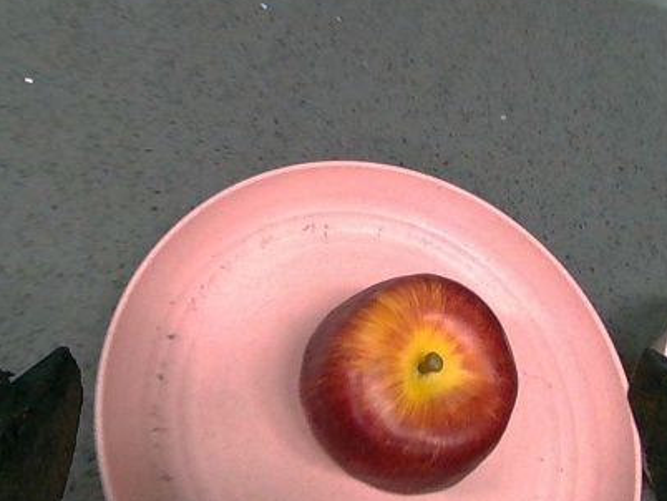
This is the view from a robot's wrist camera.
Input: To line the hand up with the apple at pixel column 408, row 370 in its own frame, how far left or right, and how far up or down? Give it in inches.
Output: 1.2 inches right; 3.2 inches down
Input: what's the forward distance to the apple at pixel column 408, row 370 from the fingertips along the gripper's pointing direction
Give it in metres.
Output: about 0.096 metres
